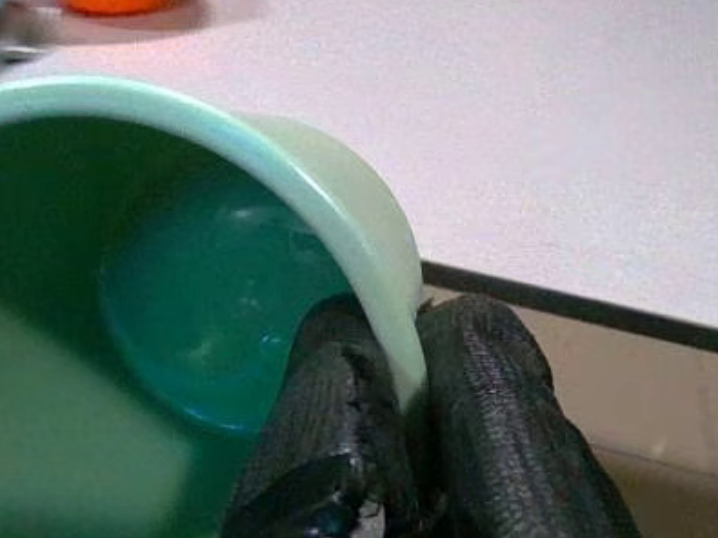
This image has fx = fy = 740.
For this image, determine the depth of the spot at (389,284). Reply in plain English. Looking through the camera, the spot at (389,284) is about 7.9 cm away.
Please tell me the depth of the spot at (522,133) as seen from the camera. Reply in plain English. From the lens, the spot at (522,133) is about 48.9 cm away.
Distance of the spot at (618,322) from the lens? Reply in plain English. The z-distance from the camera to the spot at (618,322) is 35.6 cm.
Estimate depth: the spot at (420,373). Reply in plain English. The distance between the lens and the spot at (420,373) is 7.9 cm.
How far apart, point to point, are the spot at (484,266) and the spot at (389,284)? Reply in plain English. The actual distance between the spot at (484,266) and the spot at (389,284) is close to 29.8 cm.
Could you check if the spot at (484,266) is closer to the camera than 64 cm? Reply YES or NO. YES.
